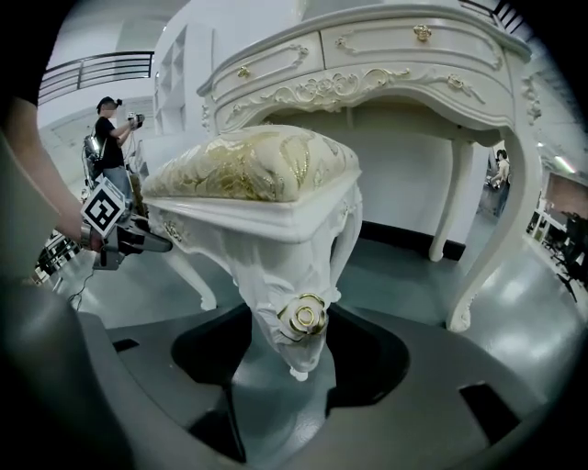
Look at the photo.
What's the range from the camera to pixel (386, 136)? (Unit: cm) 48.2 cm from the camera.
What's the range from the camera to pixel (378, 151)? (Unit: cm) 53.5 cm from the camera.
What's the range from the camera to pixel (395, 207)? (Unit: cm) 62.6 cm from the camera.
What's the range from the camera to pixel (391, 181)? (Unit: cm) 57.2 cm from the camera.
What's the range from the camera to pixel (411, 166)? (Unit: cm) 48.4 cm from the camera.
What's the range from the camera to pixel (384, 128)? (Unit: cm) 46.9 cm from the camera.
